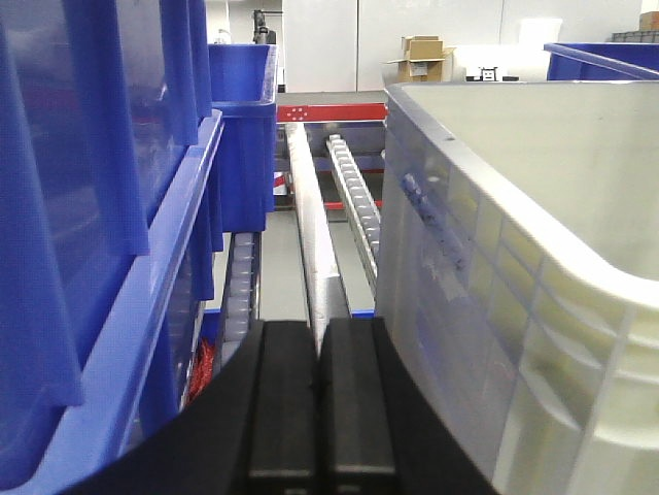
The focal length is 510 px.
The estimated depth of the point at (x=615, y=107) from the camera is 40.5 centimeters.
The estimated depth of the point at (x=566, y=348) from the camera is 15.3 centimeters.
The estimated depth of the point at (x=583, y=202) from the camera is 44.3 centimeters.
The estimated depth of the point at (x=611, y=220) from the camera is 45.7 centimeters.
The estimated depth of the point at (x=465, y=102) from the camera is 38.9 centimeters.
